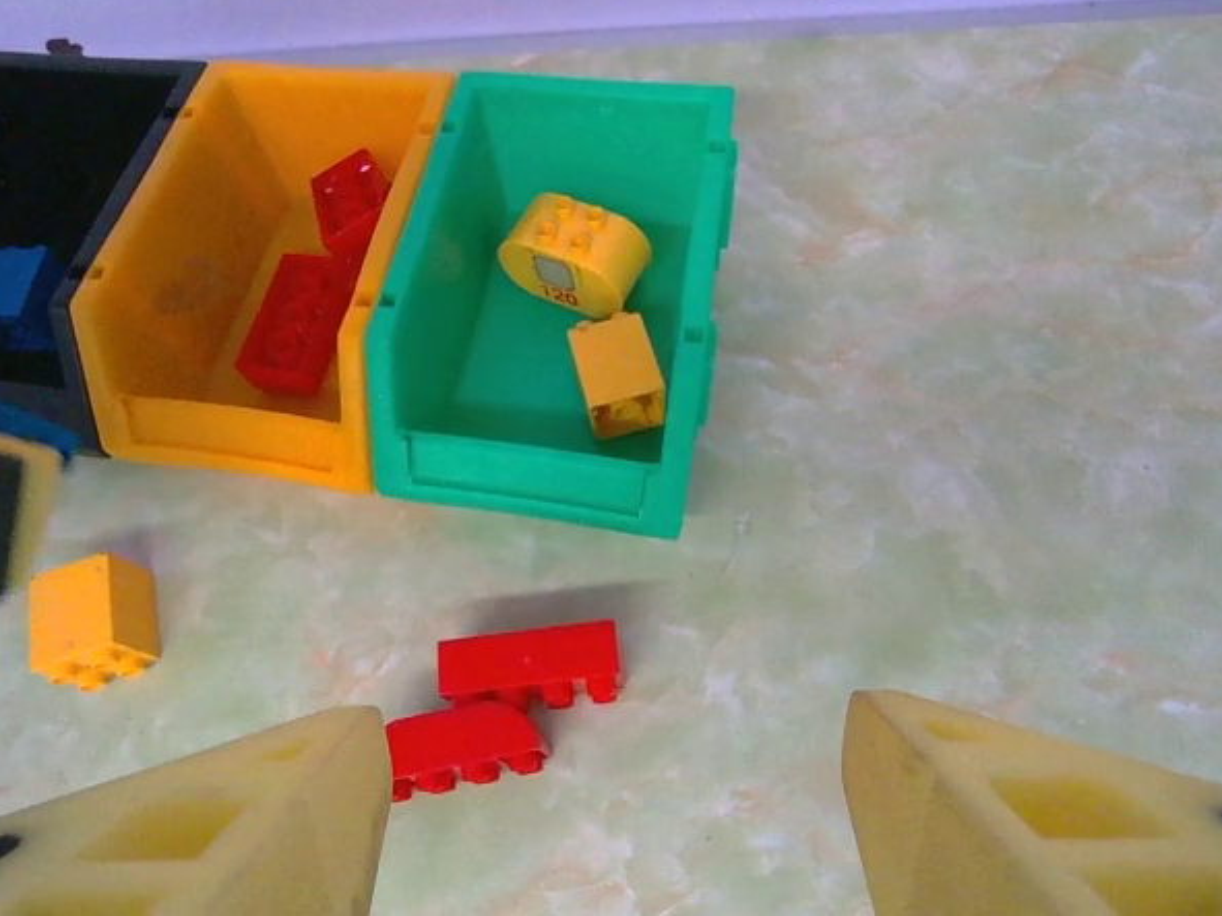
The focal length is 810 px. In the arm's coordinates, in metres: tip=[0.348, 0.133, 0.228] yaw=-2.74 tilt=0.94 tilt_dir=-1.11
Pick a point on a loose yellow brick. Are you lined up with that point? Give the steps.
Loose yellow brick: pixel (94, 621)
Spot straight below the gripper: (672, 822)
Offset right in the picture ≈ -0.211 m
Offset up in the picture ≈ 0.070 m
Picture right, in the arm's axes = (cos(yaw), sin(yaw)) = (cos(-2.74), sin(-2.74)) = (-0.920, -0.391)
Picture up, in the arm's axes = (-sin(yaw), cos(yaw)) = (0.391, -0.920)
Move = offset right × picture right + offset up × picture up = -0.211 × (-0.920, -0.391) + 0.070 × (0.391, -0.920) = (0.221, 0.018) m
New position = tip + move = (0.348, 0.133) + (0.221, 0.018) = (0.569, 0.151) m
Distance to move = √(0.221² + 0.018²) = 0.222 m
Lined up (within 0.02 m)? 0.222 ≥ 0.02, so no
